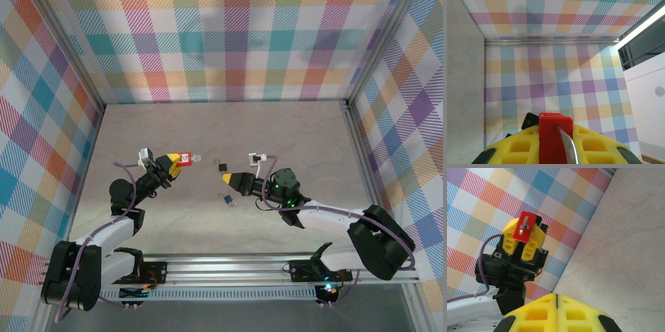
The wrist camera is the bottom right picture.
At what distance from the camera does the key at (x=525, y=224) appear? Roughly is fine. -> approximately 17 centimeters
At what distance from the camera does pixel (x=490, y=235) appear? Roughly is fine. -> approximately 64 centimeters
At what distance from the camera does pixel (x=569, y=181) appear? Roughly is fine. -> approximately 68 centimeters
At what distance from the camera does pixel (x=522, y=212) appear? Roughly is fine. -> approximately 17 centimeters
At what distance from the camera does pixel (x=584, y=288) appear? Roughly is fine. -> approximately 45 centimeters
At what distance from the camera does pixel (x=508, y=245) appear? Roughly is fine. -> approximately 22 centimeters
